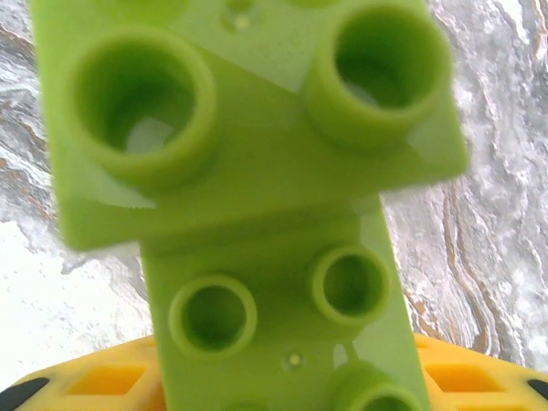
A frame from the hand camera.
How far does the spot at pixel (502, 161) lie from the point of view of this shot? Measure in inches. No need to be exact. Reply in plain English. The spot at pixel (502, 161) sits 6 in from the camera.
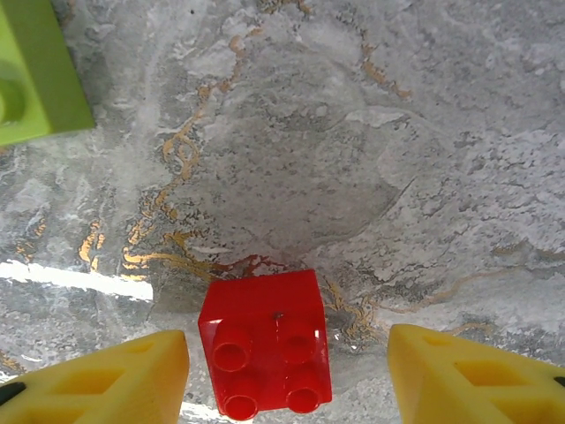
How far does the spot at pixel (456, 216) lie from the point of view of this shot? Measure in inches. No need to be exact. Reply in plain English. The spot at pixel (456, 216) sits 4 in from the camera.
